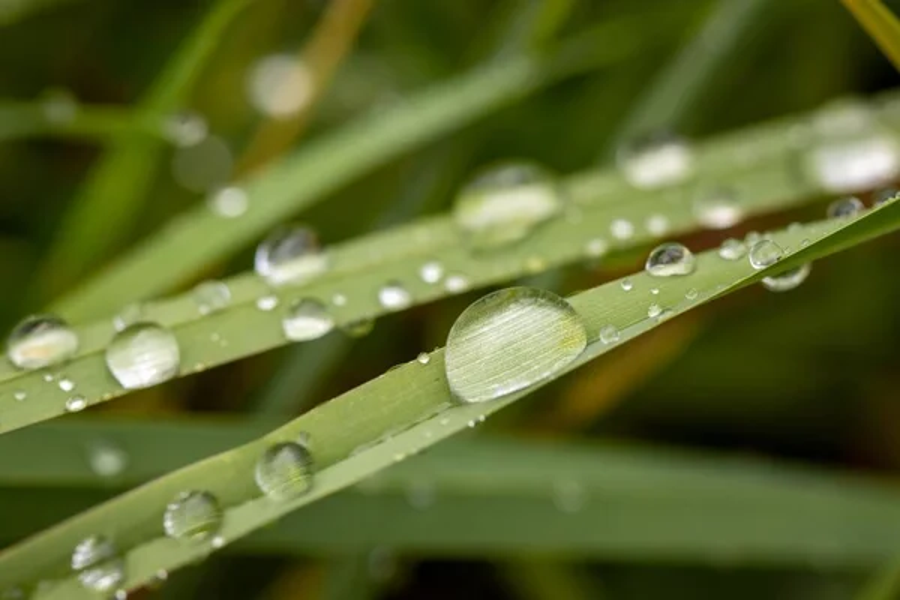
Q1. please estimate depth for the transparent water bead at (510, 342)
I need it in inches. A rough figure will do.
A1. About 2 in from the camera.

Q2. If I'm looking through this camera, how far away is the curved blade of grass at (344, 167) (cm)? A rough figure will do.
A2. It's about 7 cm away.

